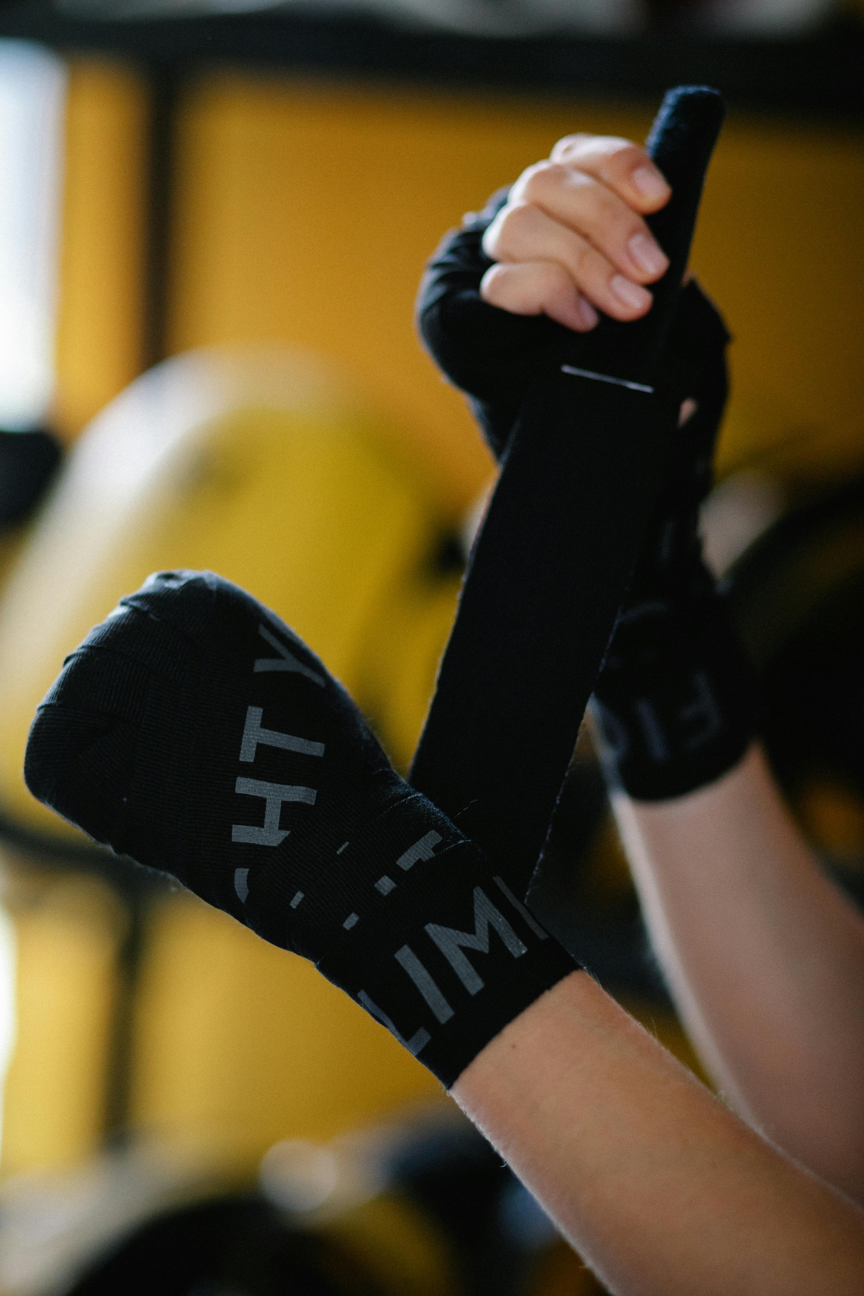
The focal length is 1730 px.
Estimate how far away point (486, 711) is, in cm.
53.1
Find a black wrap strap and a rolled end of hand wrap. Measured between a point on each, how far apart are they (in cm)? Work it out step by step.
Black wrap strap: at (560, 547), depth ≈ 54.0 cm
Rolled end of hand wrap: at (667, 226), depth ≈ 55.9 cm
Offset in the image plane ≈ 11.1 cm
Depth offset = 55.9 - 54.0 = 1.9 cm
Distance = √(offset in the image plane² + depth offset²) = √(11.1² + 1.9²) = 11.3 cm
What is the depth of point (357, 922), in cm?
49.2
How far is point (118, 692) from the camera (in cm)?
50.1
